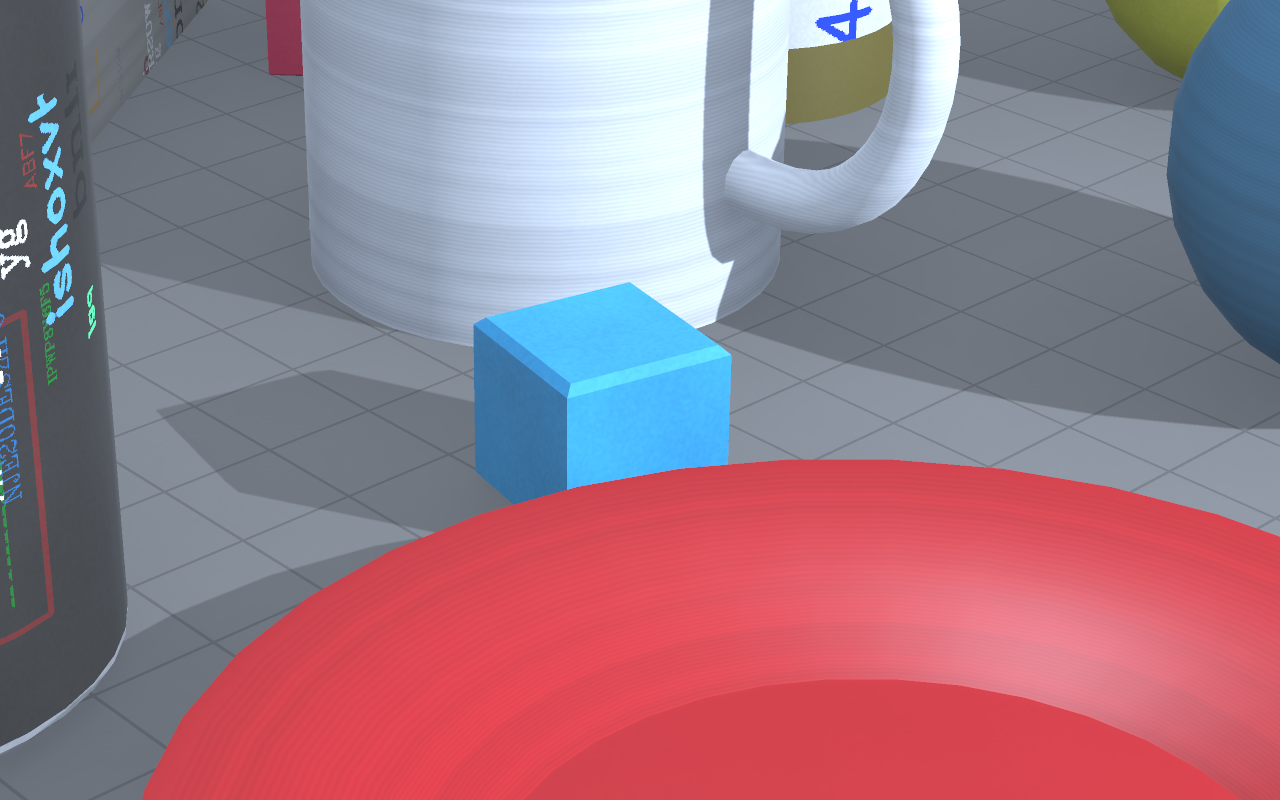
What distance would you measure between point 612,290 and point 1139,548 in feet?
0.282

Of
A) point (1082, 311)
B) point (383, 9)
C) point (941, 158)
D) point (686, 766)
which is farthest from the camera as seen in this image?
point (941, 158)

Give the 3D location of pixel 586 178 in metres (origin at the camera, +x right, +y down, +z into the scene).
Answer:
(-0.008, -0.034, 0.436)

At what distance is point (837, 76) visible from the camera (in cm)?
53.5

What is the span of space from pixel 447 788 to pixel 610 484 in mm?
62

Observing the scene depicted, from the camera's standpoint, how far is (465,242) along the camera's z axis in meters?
0.442

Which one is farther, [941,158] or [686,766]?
[941,158]

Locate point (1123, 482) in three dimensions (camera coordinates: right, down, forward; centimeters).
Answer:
(7.0, 1.2, 41.4)

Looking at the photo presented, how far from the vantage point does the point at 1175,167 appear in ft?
1.399

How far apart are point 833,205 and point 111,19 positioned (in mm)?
160

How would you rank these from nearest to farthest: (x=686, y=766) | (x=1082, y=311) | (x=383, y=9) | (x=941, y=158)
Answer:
(x=686, y=766), (x=383, y=9), (x=1082, y=311), (x=941, y=158)

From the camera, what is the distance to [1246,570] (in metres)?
0.364

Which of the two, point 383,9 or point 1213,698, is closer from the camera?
point 1213,698

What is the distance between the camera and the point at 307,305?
0.463 m

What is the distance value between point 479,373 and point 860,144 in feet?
0.482

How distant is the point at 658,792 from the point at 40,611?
0.252 feet

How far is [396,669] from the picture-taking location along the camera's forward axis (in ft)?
1.129

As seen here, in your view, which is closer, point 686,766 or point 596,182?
point 686,766

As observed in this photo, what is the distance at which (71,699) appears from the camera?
35.0cm

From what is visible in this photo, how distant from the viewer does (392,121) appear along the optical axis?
1.439 ft

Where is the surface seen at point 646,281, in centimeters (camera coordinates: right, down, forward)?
(0.1, -1.9, 44.7)

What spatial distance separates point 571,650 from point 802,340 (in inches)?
4.46

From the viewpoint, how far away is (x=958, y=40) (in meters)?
0.421
